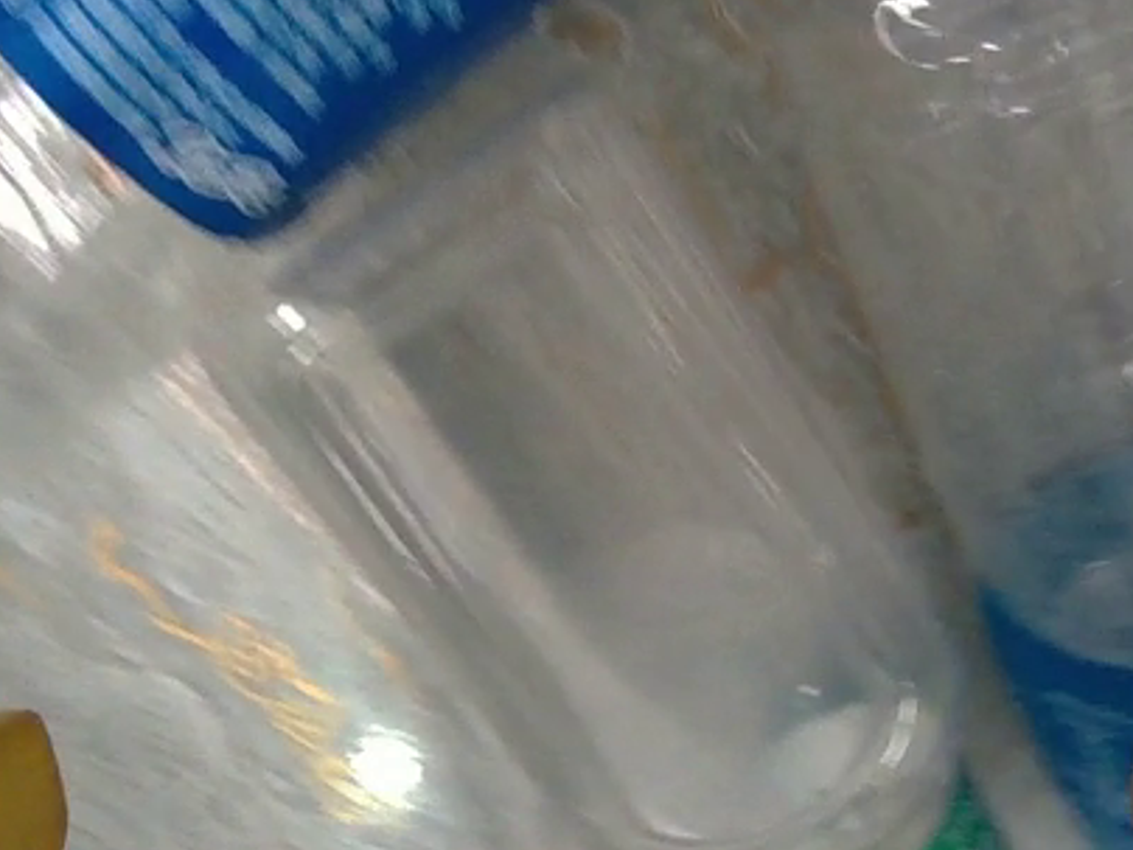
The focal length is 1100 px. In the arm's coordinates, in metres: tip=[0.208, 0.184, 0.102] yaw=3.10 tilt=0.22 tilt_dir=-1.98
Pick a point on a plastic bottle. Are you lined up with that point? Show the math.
Plastic bottle: at (1100, 180)
Spot straight below the gripper: (551, 431)
Offset right in the image ≈ 0.090 m
Offset up in the image ≈ 0.039 m
Image right, in the arm's axes = (cos(yaw), sin(yaw)) = (cos(3.10), sin(3.10)) = (-0.999, 0.042)
Image up, in the arm's axes = (-sin(yaw), cos(yaw)) = (-0.042, -0.999)
Move = offset right × image right + offset up × image up = 0.090 × (-0.999, 0.042) + 0.039 × (-0.042, -0.999) = (-0.092, -0.035) m
Target = tip + move = (0.208, 0.184) + (-0.092, -0.035) = (0.116, 0.149) m
Distance to move = √((-0.092)² + (-0.035)²) = 0.098 m
Lined up (within 0.02 m)? 0.098 ≥ 0.02, so no
